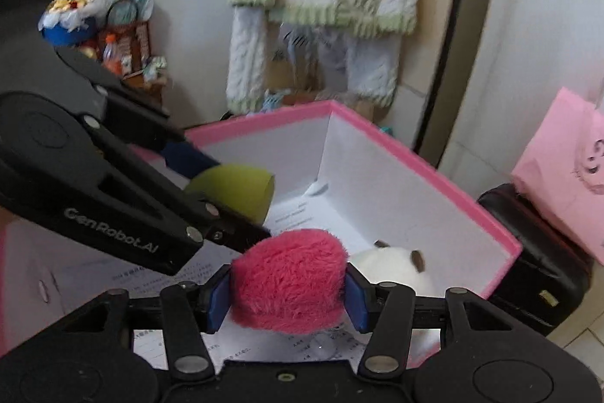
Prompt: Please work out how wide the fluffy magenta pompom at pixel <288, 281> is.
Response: 4.6 centimetres

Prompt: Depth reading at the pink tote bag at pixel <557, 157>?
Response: 48.8 centimetres

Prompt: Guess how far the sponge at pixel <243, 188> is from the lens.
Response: 16.9 centimetres

